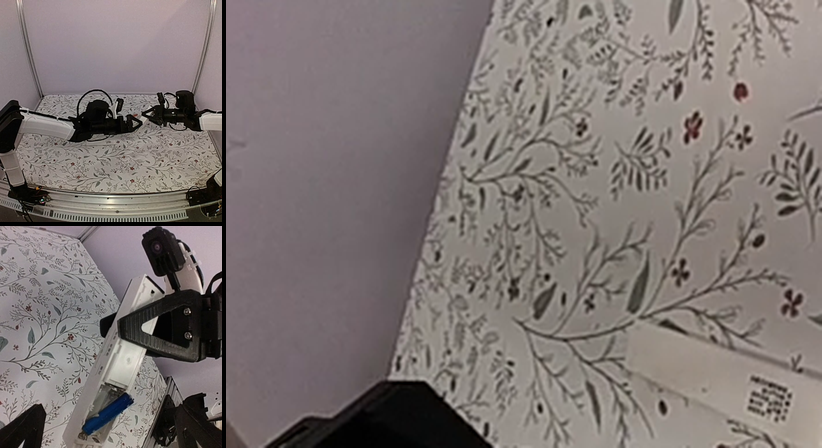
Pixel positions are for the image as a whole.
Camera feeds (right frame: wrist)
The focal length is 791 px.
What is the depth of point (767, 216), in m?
0.352
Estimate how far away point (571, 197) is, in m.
0.524
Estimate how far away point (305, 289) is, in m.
0.763
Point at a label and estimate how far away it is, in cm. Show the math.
Location: (737, 386)
Endpoints: (723, 415), (745, 352)
Size in pixels = sqrt((745 - 723)**2 + (415 - 352)**2) = 67 px
True size ~ 3.0 cm
Depth = focal length * true size / size in pixels = 791 * 3.0 / 67 = 35.4 cm
